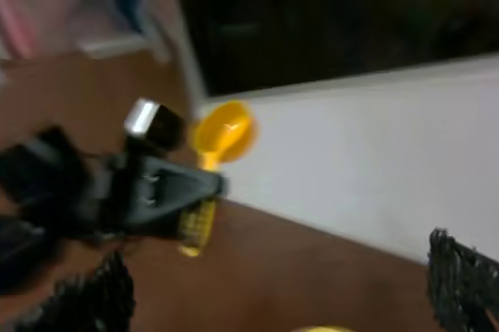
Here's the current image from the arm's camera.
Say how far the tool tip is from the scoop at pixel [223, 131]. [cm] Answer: around 22.4 cm
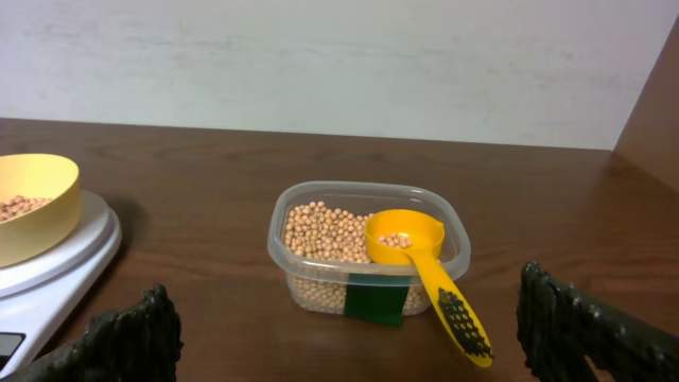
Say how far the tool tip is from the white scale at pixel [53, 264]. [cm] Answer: around 28.7 cm
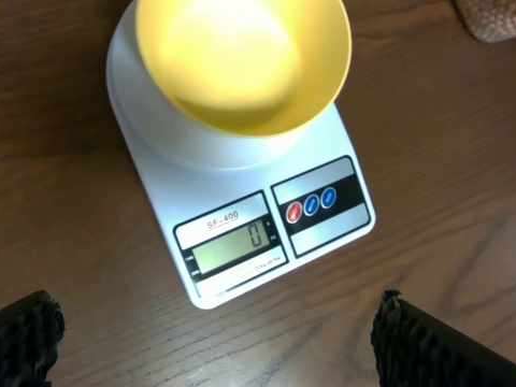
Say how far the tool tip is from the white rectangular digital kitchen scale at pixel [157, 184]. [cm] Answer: around 14.4 cm
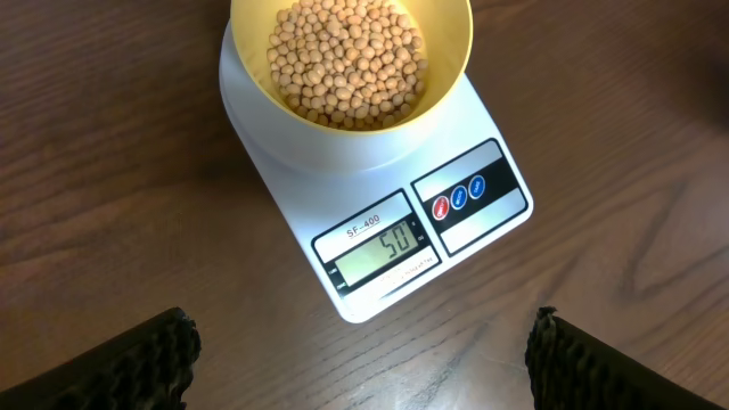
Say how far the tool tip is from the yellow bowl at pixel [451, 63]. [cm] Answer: around 15.6 cm
